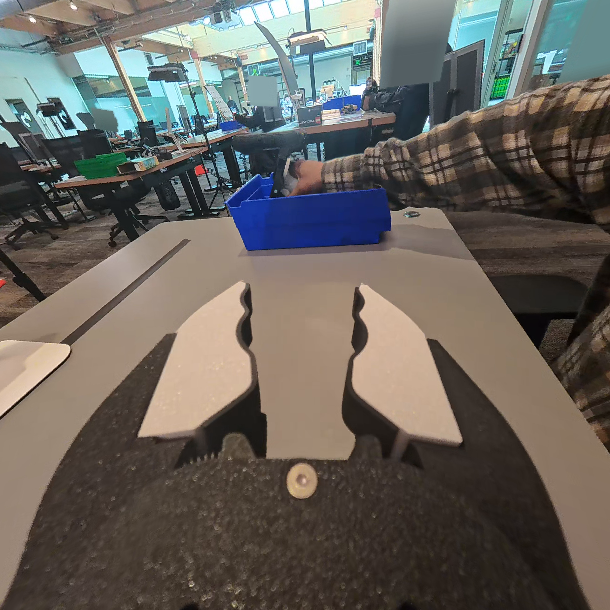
* **camera proximity the white flat plate at (26, 366) vs the point at (37, 36):** The white flat plate at (26, 366).
* **the point at (195, 560) distance from lens:** 40 millimeters.
* **measured depth of the grey tabletop at (330, 274):** 421 millimeters.
* **farther target (the point at (188, 127), the point at (208, 10)):** The point at (208, 10).
* **farthest of the blue box at (310, 219) and the point at (279, 332):** The blue box at (310, 219).
* **the point at (345, 403) distance to camera:** 78 millimeters.
* **the point at (39, 9) z-depth:** 4491 millimeters.
* **the white flat plate at (26, 366) distance from the grey tabletop at (330, 274):** 435 millimeters.
